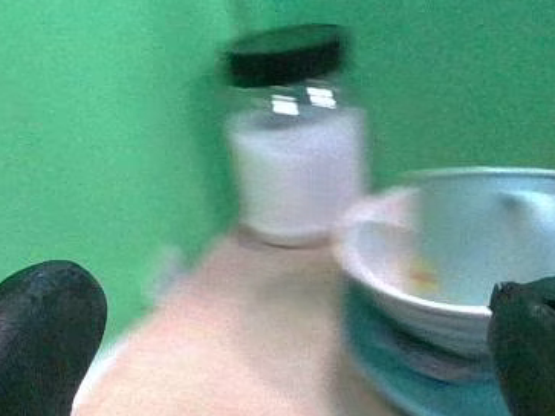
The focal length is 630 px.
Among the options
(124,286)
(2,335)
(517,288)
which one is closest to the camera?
(2,335)

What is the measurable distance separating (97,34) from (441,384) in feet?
0.939

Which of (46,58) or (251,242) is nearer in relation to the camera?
(46,58)

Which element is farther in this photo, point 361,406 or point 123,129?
point 123,129

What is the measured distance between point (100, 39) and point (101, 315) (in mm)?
327

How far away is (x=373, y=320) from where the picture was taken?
1.115 ft

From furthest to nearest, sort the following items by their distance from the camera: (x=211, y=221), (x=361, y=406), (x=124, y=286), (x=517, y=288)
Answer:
(x=211, y=221), (x=124, y=286), (x=361, y=406), (x=517, y=288)

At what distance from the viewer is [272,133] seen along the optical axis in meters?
0.456

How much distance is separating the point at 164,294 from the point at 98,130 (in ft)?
0.413

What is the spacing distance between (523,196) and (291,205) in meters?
0.176

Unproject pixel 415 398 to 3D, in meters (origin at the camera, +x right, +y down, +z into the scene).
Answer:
(0.064, 0.089, 0.289)

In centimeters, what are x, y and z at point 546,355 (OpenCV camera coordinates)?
(3.6, 2.0, 8.4)

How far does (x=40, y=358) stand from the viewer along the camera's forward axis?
0.074 metres

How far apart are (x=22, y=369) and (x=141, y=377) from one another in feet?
1.043

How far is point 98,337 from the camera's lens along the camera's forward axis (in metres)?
0.100

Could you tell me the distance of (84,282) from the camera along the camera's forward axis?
0.306 ft

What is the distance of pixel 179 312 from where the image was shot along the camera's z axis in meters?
0.429

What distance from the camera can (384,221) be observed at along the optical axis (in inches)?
14.83

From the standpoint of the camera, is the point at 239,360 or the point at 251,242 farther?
the point at 251,242

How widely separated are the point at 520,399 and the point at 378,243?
27.1 centimetres

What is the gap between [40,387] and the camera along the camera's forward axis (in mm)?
74

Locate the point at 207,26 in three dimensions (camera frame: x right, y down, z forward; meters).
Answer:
(-0.055, -0.138, 0.485)

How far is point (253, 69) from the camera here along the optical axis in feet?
1.435
